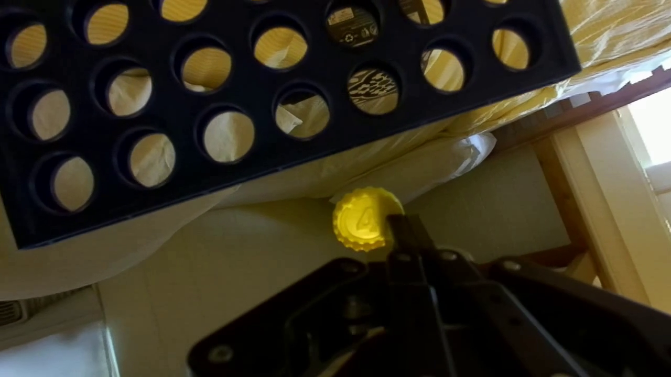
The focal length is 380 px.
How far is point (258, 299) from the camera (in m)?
1.47
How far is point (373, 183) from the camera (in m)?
1.46
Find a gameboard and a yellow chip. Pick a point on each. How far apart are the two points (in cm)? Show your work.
Gameboard: at (255, 91), depth ~ 17.0 cm
Yellow chip: at (362, 220), depth ~ 17.2 cm
Gap across the image ~ 7.5 cm
Depth gap = 17.2 - 17.0 = 0.2 cm
Straight-line distance = sqrt(gap across the image**2 + depth gap**2) = sqrt(7.5**2 + 0.2**2) = 7.5 cm
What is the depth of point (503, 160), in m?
1.71
